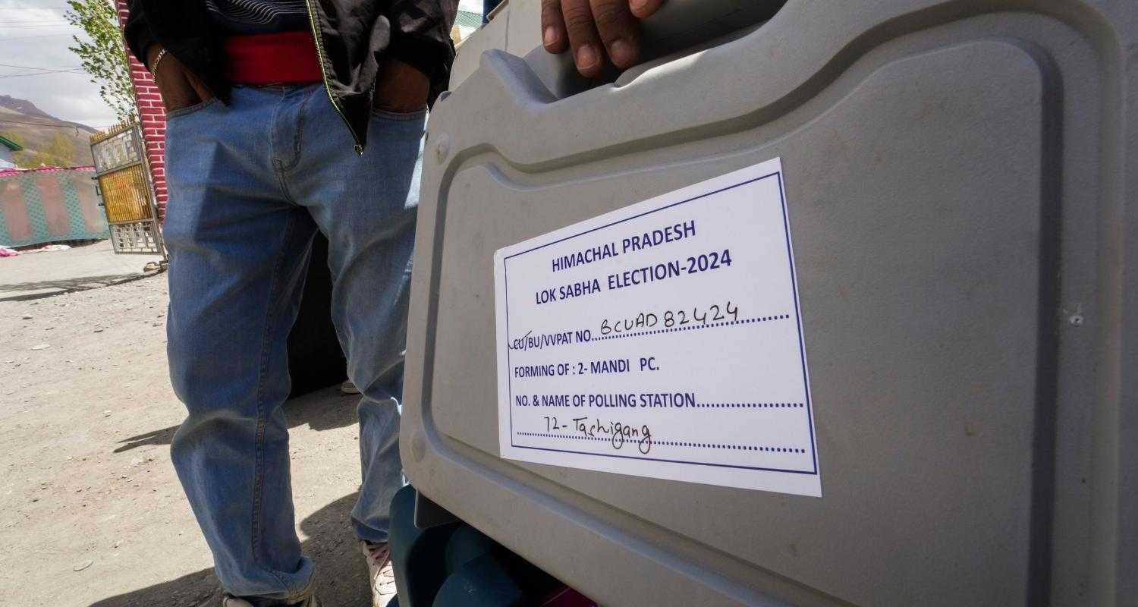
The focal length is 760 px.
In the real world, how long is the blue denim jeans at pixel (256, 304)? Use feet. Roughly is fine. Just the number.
3
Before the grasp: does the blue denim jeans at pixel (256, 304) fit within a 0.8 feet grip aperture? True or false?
False
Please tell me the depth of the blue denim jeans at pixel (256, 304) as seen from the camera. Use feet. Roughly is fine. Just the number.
5
